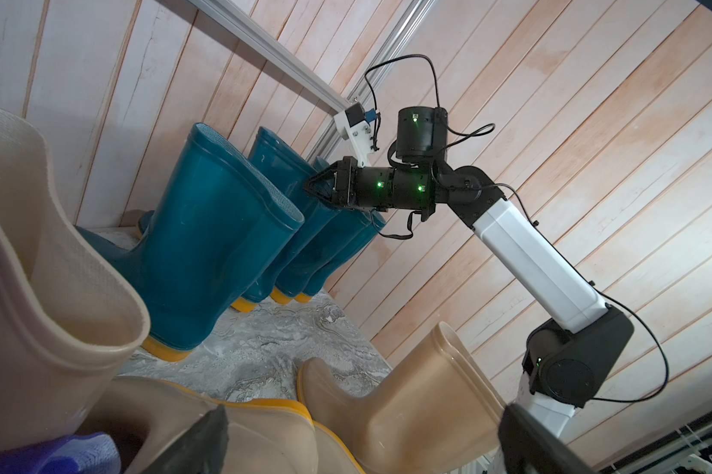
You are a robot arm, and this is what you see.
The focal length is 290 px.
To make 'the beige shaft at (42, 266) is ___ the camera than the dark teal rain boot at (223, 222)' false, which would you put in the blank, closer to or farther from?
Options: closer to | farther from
farther from
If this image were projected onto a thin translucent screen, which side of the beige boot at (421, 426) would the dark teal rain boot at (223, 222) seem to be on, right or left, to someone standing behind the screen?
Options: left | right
right
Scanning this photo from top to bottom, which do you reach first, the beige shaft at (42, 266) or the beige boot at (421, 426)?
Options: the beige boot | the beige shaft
the beige shaft
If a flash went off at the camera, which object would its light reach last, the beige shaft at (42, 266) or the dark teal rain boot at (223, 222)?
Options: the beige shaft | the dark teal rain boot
the dark teal rain boot
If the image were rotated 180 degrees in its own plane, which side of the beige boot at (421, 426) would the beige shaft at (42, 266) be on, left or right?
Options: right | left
right
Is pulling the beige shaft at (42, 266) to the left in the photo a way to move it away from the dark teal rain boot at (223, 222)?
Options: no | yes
yes
